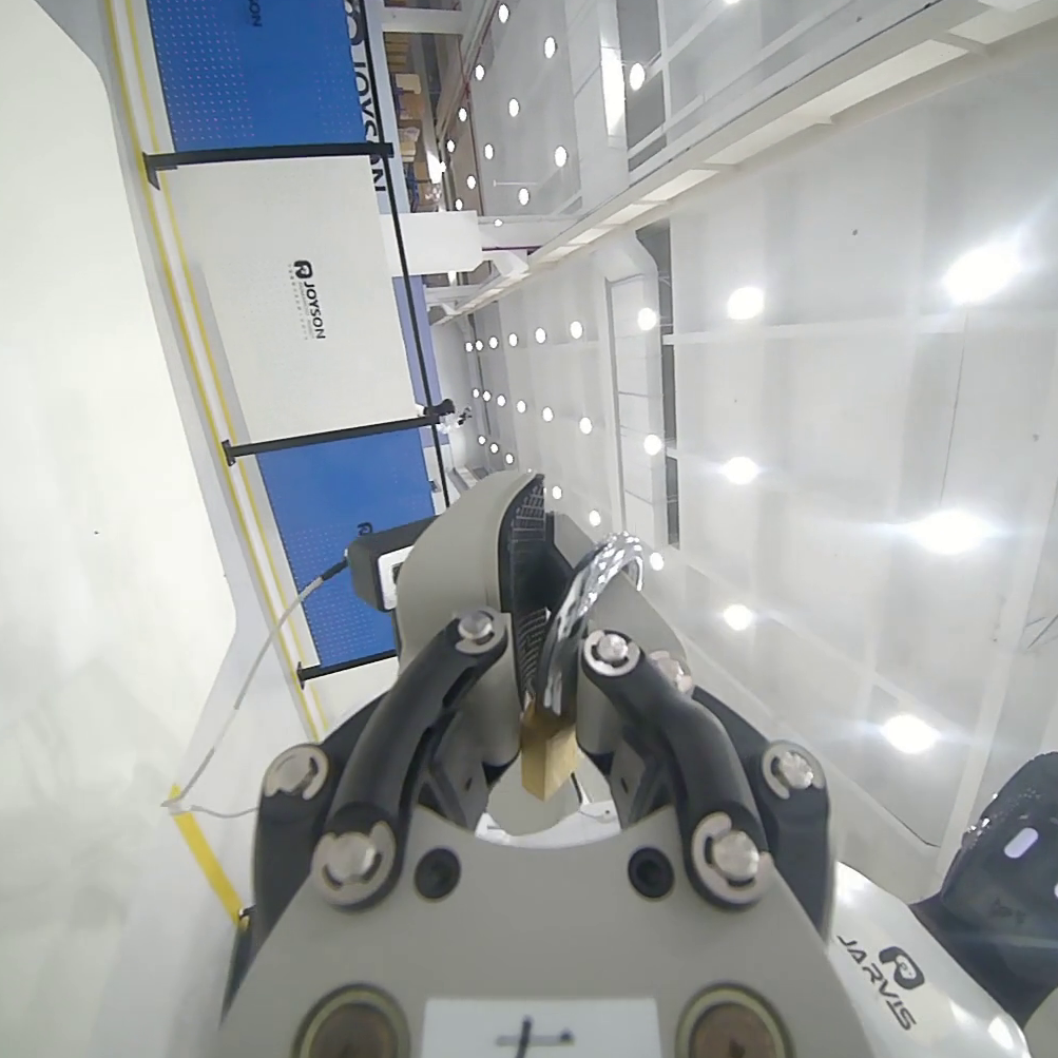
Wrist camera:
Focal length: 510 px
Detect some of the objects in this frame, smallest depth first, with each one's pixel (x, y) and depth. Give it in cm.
- white barrier panel: [290, 255]; 203.6 cm
- blue barrier panel: [321, 497]; 234.8 cm

